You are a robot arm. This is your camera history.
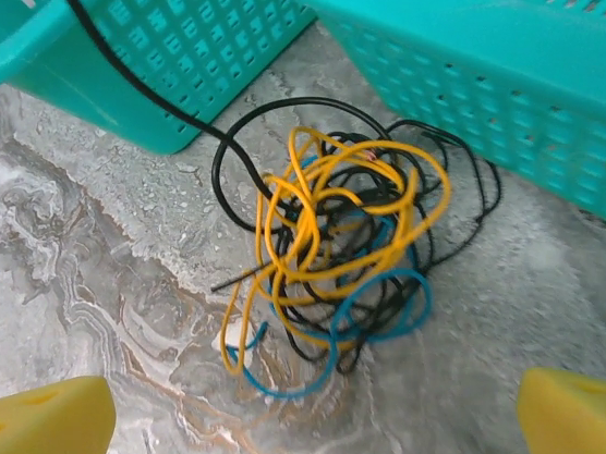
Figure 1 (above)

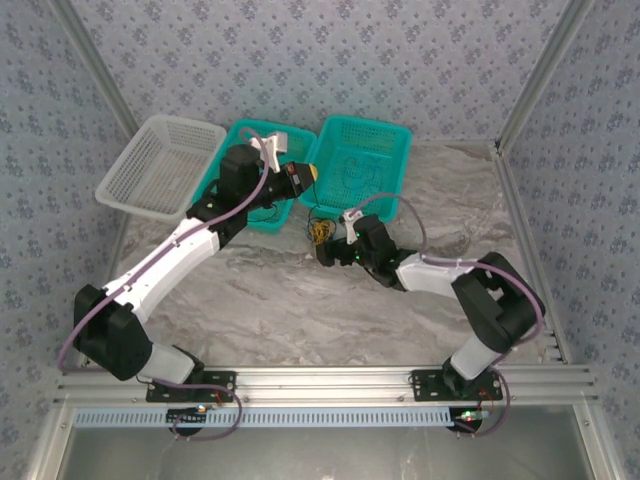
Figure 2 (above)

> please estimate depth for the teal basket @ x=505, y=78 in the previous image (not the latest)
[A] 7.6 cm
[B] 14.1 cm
[A]
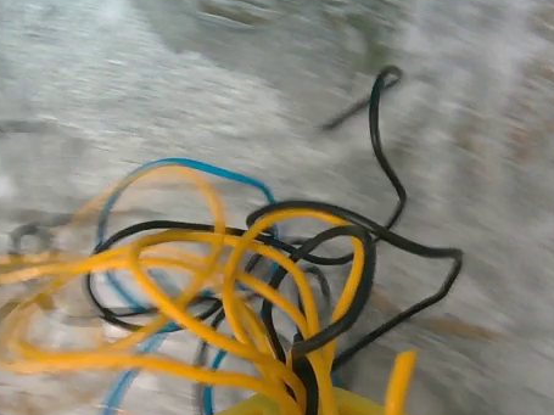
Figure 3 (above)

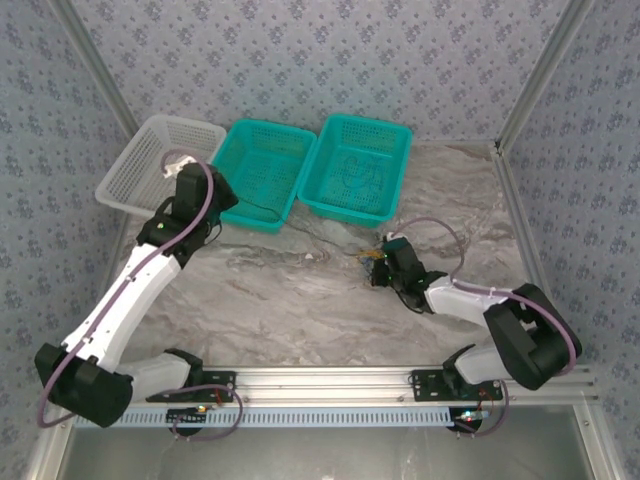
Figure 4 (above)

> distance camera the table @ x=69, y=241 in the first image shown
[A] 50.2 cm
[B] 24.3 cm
[B]
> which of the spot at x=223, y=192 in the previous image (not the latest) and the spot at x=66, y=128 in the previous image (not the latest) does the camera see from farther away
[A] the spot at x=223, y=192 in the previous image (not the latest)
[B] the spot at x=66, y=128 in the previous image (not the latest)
[B]
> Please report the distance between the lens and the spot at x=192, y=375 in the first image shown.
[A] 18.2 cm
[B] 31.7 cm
[A]
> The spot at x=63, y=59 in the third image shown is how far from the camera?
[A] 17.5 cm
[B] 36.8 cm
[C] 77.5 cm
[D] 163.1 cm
[A]
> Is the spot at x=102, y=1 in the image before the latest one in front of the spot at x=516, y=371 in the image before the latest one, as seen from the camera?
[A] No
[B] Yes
[A]
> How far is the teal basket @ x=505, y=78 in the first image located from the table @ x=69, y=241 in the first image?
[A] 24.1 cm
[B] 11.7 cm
[A]
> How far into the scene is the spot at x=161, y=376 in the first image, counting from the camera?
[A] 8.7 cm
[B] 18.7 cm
[B]
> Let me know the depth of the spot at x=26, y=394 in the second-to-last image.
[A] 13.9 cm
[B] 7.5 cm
[A]
